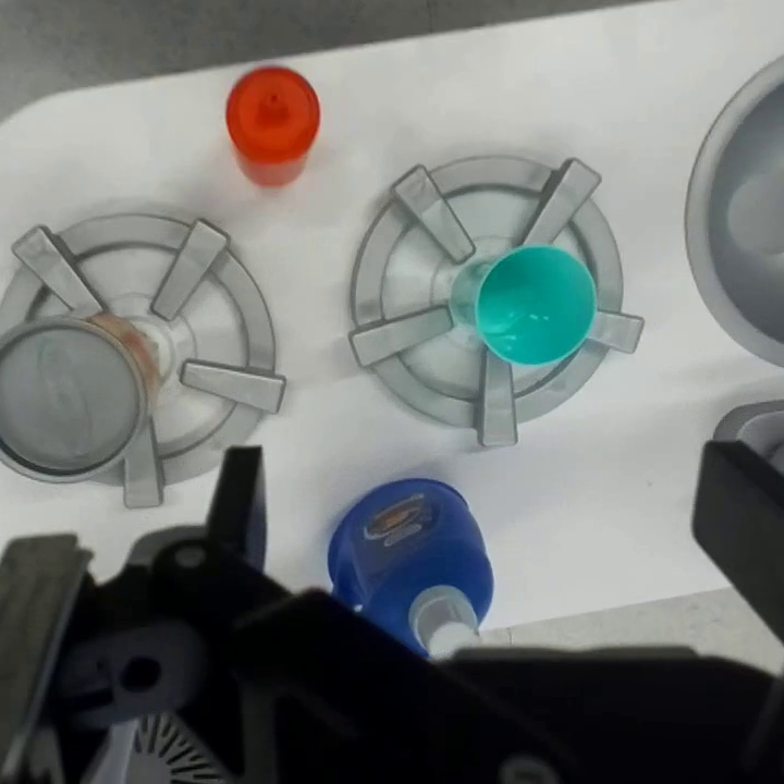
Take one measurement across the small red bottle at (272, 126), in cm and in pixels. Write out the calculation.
True size: about 3.7 cm
Edges: (227, 126), (319, 126)
Size in pixels = 319 - 227 = 92 px
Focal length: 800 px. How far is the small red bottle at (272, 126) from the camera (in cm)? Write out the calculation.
Depth = focal length * true size / size in pixels = 800 * 3.7 / 92 = 32.2 cm
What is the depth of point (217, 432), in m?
0.387
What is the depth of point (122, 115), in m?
0.372
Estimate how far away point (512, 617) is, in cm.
42.3
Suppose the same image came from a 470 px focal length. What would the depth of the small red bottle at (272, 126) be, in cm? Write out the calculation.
Depth = focal length * true size / size in pixels = 470 * 3.7 / 92 = 18.9 cm
